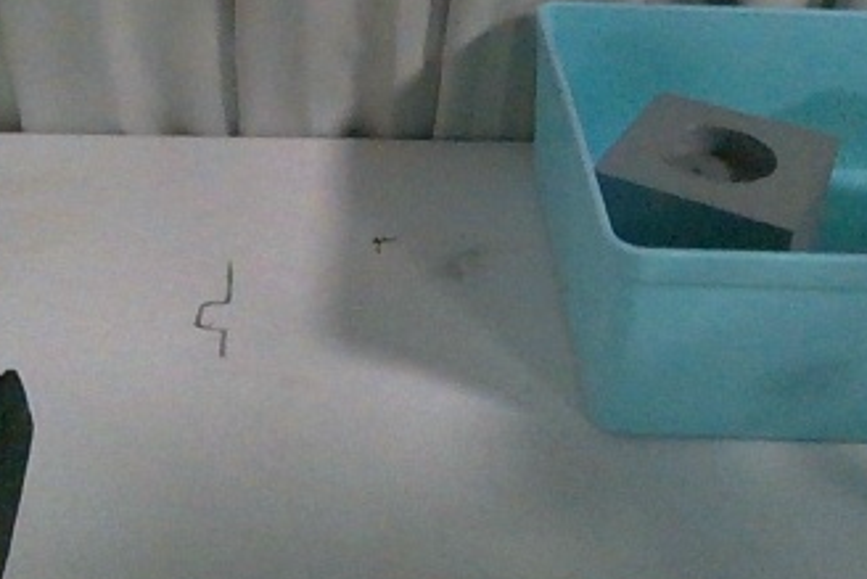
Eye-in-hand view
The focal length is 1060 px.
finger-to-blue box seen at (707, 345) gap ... 34.2cm
